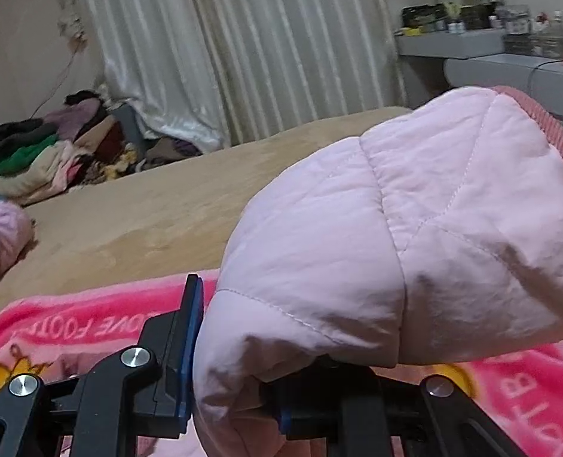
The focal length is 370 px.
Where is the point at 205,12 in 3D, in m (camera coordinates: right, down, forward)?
(-0.483, -1.462, 2.147)

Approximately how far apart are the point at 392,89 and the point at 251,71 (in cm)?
106.3

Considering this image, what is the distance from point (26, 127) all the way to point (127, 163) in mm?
712

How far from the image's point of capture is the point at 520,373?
1.054 ft

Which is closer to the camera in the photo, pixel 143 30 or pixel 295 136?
pixel 295 136

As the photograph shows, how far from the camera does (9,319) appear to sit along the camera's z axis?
0.636 meters

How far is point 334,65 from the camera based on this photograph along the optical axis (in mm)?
2461

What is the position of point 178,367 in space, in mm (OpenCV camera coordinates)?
(-22, 32, 77)

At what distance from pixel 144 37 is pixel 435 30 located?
207.0cm

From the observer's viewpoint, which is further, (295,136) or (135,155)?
(135,155)

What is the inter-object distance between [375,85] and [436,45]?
668mm

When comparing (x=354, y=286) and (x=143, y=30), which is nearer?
(x=354, y=286)

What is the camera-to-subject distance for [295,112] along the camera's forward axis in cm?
255.8

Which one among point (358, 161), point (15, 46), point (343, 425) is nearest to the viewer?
point (343, 425)

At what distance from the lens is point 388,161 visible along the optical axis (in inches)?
3.95

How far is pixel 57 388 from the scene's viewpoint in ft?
0.217

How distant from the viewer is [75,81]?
228.1 centimetres

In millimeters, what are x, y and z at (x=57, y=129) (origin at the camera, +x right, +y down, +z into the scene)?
(-1300, -565, 1804)

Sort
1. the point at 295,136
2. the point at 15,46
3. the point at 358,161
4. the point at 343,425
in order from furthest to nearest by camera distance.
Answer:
the point at 15,46, the point at 295,136, the point at 358,161, the point at 343,425

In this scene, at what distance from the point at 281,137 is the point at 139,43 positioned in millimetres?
1507

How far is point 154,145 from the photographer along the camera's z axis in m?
2.382

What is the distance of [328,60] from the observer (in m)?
2.437

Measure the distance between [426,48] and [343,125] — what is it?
121.9 centimetres
